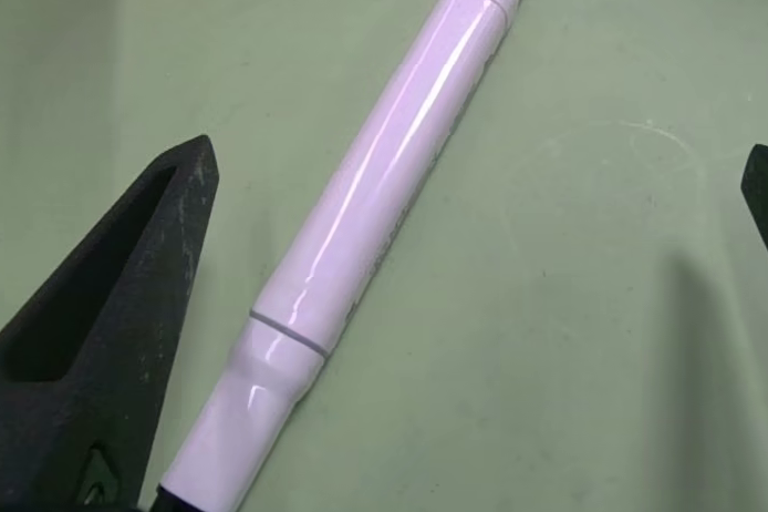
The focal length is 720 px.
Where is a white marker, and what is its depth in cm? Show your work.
Pixel: (309, 297)
Edge pixels: (325, 187), (396, 228)
Size in the image = sqrt((396 - 325)^2 + (228 - 187)^2) = 82 px
Physical size: about 1.6 cm
Depth = focal length * physical size / size in the image = 720 * 1.6 / 82 = 14.0 cm
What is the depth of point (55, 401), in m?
0.071
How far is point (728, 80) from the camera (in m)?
0.160
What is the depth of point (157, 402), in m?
0.093
